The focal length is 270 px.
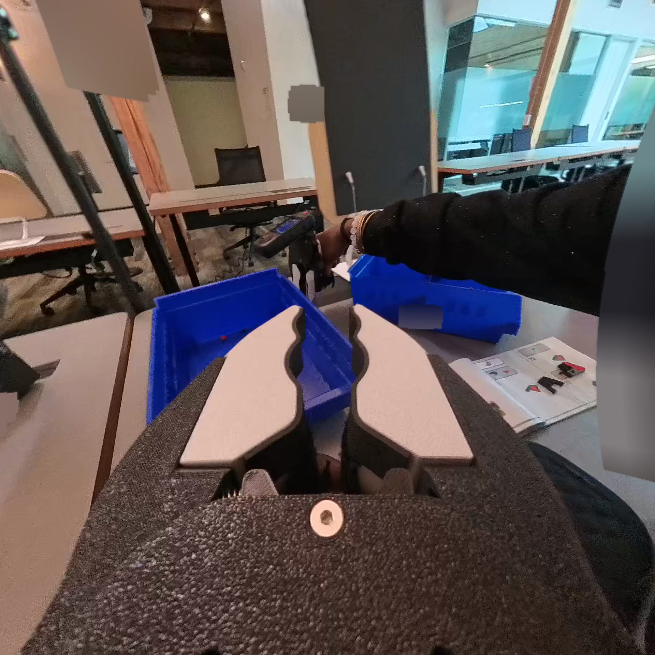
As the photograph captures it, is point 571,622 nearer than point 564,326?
Yes

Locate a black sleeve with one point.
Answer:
(496,241)

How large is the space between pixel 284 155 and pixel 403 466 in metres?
5.073

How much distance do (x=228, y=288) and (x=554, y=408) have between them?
0.521m

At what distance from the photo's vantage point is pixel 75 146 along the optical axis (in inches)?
160.96

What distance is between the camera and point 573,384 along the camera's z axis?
0.390 m

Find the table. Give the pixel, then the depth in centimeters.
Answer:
(63,407), 38.4 centimeters

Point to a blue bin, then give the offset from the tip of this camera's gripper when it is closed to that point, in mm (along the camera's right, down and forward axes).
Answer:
(227, 319), offset (-187, -7, 368)

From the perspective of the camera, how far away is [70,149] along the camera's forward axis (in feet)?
13.376

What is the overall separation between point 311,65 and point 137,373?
5172 mm

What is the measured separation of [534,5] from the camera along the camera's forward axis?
410.3 centimetres

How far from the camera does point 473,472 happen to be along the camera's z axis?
0.060 meters

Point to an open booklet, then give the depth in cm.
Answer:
(524,382), 39.7 cm

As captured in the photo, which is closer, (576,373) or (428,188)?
(576,373)

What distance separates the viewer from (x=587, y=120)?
440.7 cm

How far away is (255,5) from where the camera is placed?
3433 millimetres

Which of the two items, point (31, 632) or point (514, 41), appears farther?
point (514, 41)

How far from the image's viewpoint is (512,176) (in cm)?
253.6

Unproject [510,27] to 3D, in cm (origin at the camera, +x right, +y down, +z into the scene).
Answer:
(279.6, -459.7, 420.6)

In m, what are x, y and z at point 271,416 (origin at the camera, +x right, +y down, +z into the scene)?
(-0.015, 0.024, 0.074)

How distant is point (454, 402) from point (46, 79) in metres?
6.072
